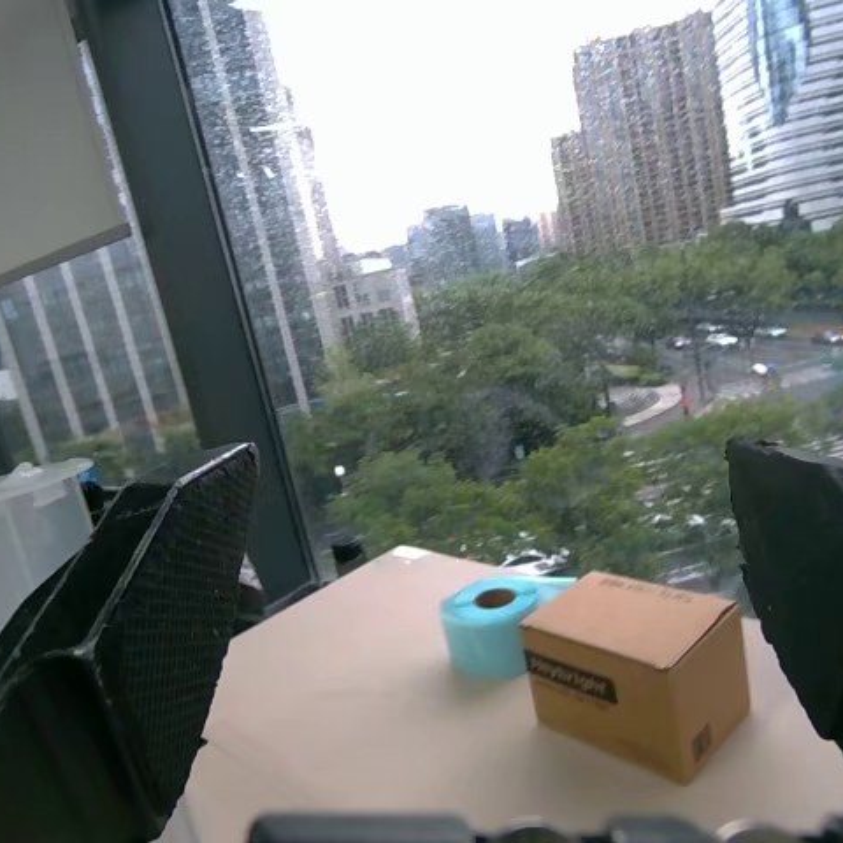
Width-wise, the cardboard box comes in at 153 mm.
